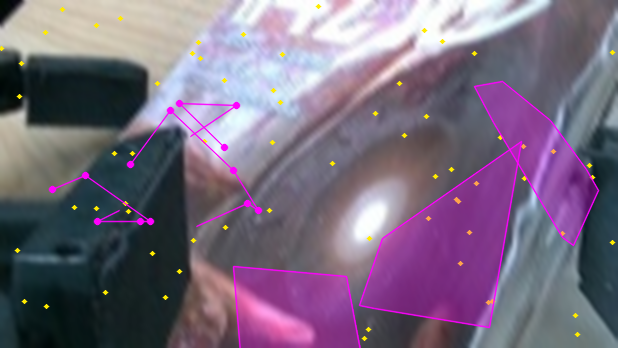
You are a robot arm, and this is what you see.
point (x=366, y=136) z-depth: 176 millimeters
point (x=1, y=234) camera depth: 165 millimeters
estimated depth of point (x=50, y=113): 241 millimeters
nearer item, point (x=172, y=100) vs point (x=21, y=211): point (x=21, y=211)
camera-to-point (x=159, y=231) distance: 84 millimeters
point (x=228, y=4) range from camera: 261 millimeters
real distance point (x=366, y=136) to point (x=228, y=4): 109 millimeters
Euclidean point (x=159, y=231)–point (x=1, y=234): 97 millimeters
